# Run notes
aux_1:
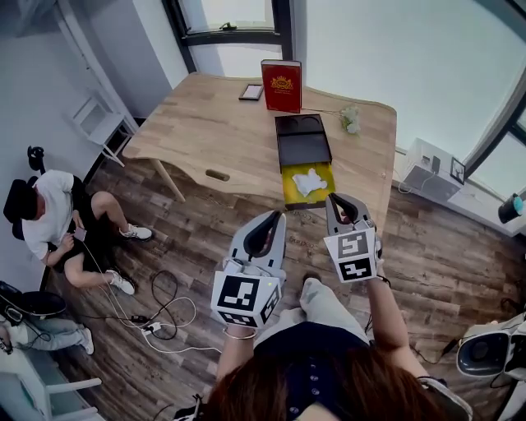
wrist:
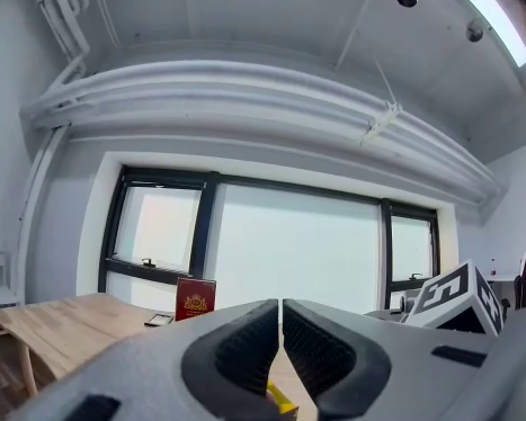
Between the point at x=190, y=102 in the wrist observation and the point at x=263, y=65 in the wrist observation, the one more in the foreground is the point at x=263, y=65 in the wrist observation.
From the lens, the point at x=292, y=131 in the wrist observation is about 1.15 meters away.
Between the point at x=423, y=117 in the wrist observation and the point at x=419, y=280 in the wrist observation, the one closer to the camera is the point at x=419, y=280 in the wrist observation.
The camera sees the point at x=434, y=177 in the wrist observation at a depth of 1.27 meters.
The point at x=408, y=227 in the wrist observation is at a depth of 1.47 meters.
